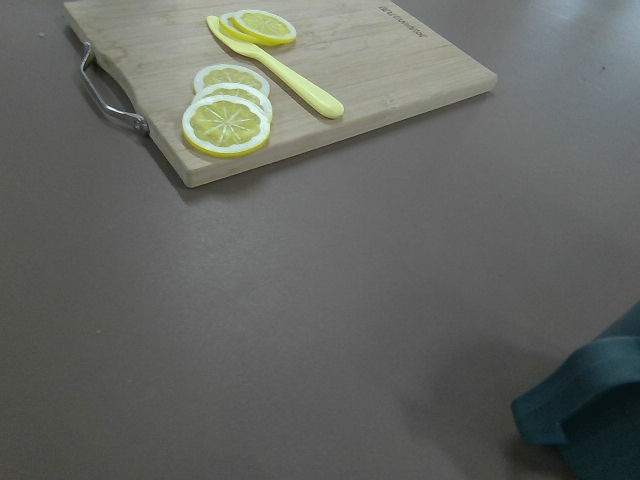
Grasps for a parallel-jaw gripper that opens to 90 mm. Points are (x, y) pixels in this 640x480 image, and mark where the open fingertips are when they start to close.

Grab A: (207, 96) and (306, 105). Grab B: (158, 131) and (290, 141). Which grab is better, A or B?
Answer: B

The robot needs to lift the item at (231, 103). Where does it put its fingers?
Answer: [[171, 111], [285, 130]]

